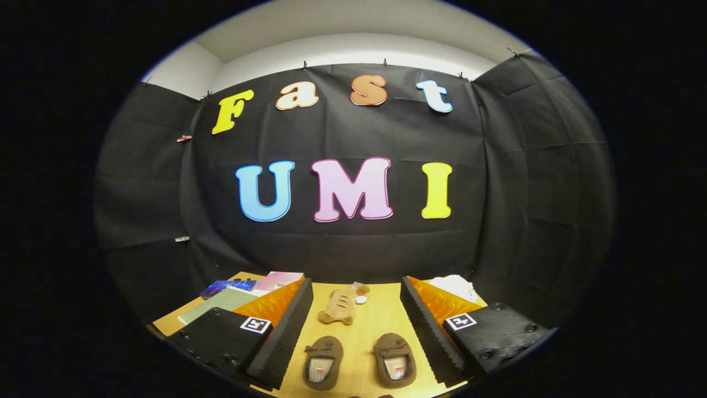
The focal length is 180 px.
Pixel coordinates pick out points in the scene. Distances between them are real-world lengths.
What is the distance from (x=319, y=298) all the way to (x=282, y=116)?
39.35 inches

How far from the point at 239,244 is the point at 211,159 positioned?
617mm

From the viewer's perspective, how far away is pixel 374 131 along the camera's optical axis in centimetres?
79.1

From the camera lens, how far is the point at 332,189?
2.667 feet

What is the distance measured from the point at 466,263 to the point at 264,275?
1.174 meters

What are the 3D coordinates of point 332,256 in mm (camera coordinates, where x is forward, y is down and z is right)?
(839, 279, -124)

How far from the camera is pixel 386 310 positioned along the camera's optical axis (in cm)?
53.9

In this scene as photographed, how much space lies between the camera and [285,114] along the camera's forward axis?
0.778m

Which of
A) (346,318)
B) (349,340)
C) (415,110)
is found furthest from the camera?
(415,110)

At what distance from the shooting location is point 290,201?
817mm

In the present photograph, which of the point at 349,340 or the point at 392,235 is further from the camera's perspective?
the point at 392,235

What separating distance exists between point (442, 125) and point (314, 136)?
654mm

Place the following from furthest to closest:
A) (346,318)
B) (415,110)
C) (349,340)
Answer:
1. (415,110)
2. (346,318)
3. (349,340)

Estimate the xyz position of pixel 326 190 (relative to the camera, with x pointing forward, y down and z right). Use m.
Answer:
(0.813, -0.083, -0.144)

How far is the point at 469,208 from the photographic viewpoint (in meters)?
0.830

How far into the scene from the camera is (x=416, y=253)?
84.3 cm

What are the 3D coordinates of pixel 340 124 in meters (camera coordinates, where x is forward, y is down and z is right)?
(0.786, -0.449, -0.086)

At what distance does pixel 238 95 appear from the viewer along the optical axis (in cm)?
75.4

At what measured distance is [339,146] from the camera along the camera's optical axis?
0.797m

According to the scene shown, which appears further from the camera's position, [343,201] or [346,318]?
[343,201]

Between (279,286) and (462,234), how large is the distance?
0.904 meters

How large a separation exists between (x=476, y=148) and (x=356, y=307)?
1041 mm
